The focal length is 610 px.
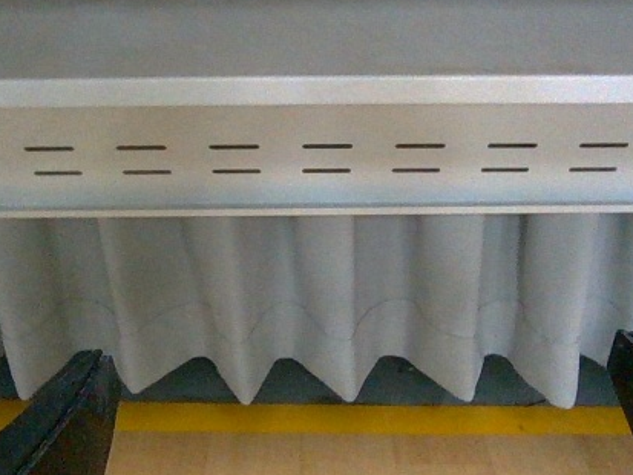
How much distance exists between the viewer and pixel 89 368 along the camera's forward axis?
0.295 ft

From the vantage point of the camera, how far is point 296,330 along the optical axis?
2.622ft

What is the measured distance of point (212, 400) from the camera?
78.3cm

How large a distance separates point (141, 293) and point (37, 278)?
12.8 centimetres

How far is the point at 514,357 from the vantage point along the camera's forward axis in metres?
0.79

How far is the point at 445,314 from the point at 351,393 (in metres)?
0.15

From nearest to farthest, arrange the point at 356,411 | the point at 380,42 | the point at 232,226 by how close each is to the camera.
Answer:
the point at 380,42 → the point at 232,226 → the point at 356,411

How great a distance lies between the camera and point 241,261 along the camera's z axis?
0.71m

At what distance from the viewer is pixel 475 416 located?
0.76m

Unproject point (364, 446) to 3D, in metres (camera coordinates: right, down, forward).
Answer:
(0.057, 0.252, 0.747)

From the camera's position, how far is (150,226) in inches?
27.87

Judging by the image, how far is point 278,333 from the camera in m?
0.80

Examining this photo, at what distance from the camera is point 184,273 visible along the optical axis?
76.9cm

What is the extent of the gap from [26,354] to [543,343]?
63.8cm

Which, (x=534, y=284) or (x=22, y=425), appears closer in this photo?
(x=22, y=425)

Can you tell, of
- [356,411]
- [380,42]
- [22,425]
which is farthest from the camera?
[356,411]

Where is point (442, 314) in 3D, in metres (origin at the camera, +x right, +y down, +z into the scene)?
(0.155, 0.095, 0.767)

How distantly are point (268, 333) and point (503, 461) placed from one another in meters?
0.32

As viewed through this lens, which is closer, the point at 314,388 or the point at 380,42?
the point at 380,42

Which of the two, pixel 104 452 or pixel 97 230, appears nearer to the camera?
pixel 104 452

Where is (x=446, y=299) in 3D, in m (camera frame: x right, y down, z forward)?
(0.157, 0.075, 0.750)

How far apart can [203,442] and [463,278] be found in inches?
14.56

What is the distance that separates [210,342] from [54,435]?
0.74 metres
